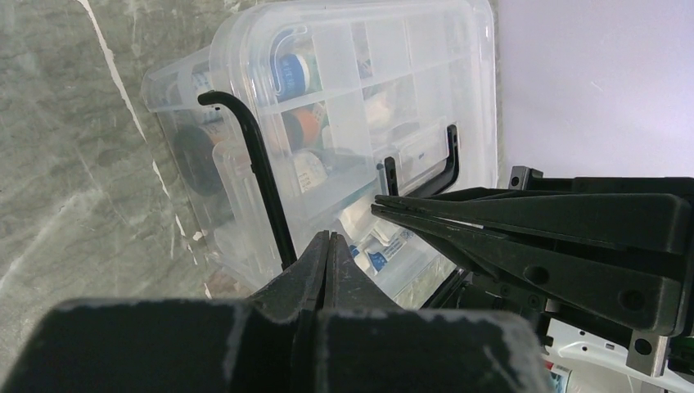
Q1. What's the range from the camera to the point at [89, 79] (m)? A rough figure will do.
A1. ~0.20 meters

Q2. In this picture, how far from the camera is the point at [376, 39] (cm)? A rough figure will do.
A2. ~18 centimeters

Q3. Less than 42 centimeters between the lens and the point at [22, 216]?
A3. yes

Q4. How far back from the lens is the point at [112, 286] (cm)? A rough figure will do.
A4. ~22 centimeters

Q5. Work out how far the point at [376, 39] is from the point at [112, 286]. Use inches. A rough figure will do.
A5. ~9 inches

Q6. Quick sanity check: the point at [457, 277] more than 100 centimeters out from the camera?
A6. no

